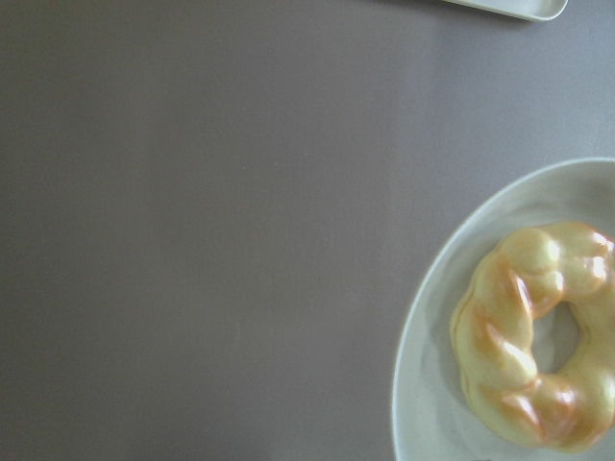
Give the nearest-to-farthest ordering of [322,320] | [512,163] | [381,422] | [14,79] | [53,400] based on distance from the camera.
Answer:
[14,79] < [53,400] < [322,320] < [381,422] < [512,163]

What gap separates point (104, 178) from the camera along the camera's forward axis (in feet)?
1.039

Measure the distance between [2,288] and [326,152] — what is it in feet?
0.835

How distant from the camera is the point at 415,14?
1.270 ft

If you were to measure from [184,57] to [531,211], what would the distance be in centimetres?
25.9

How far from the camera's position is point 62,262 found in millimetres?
312

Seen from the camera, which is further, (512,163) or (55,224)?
(512,163)

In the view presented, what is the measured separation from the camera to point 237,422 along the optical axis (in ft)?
1.181

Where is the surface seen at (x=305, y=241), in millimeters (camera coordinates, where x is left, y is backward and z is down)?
(2, -369, 7)

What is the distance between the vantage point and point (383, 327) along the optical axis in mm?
398

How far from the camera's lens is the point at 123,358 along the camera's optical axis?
329 mm

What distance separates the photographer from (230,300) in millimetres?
352

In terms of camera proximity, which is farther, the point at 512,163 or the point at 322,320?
the point at 512,163

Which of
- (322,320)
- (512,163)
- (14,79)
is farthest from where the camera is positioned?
(512,163)

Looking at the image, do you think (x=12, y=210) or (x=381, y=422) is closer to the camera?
(x=12, y=210)

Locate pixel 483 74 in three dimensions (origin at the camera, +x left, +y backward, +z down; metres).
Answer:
(-0.163, -0.415, -0.147)

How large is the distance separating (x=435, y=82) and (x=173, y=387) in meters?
0.338

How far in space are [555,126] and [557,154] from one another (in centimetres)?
2.8

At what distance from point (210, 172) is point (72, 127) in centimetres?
9.8

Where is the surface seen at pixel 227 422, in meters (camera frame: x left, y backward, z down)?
(0.064, -0.357, 0.151)

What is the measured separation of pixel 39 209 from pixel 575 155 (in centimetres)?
48.5

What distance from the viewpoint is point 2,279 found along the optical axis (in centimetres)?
30.1

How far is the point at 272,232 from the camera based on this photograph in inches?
14.15
